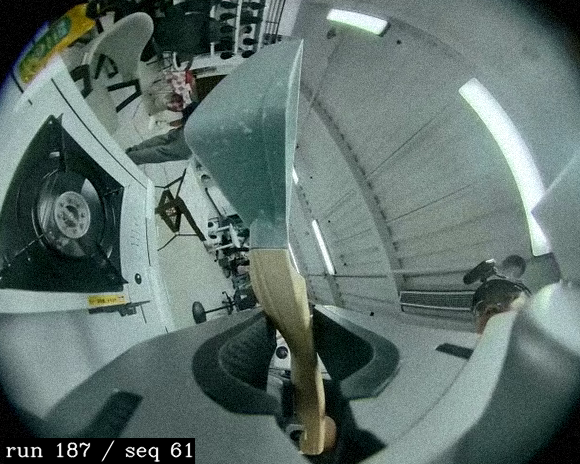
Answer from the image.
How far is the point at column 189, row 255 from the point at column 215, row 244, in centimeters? 113 cm.
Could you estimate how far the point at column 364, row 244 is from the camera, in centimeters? 236 cm.
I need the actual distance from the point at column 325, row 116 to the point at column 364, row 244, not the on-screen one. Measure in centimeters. 245 cm.
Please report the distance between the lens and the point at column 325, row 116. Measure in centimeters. 220 cm.
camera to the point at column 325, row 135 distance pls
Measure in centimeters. 245 cm.
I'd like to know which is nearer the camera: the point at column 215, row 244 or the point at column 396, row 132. The point at column 396, row 132.
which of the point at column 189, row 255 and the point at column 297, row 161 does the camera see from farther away The point at column 297, row 161.
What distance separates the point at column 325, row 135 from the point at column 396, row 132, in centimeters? 147 cm.
